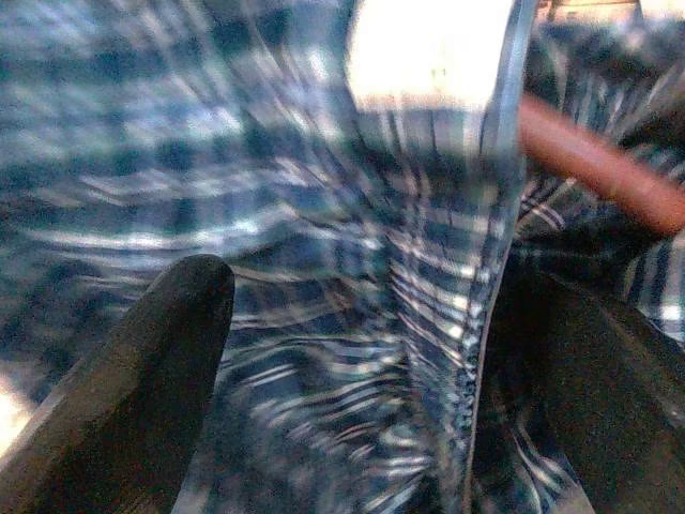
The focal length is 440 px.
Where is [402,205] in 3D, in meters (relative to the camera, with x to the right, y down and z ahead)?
(0.011, -0.010, 0.089)

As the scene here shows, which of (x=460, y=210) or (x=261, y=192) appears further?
(x=261, y=192)

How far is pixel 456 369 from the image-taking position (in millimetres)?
92

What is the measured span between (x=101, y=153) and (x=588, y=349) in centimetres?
11.9

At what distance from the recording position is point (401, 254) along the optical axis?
97 millimetres

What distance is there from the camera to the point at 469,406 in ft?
0.30

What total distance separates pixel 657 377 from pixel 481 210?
36mm

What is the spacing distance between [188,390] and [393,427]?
0.300 feet

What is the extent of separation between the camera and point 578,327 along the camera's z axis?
74 millimetres

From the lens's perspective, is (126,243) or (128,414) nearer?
(128,414)

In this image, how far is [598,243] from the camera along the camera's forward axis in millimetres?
93

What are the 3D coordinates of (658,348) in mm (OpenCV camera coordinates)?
(46, 13, 64)

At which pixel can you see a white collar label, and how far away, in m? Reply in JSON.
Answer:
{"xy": [434, 54], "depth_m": 0.066}

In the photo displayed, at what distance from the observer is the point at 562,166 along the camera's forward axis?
7.7cm

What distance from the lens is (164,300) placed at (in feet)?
0.23

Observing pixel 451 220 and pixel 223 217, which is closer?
pixel 451 220

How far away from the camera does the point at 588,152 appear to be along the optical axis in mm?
75

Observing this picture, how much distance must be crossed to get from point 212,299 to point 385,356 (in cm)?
7.6
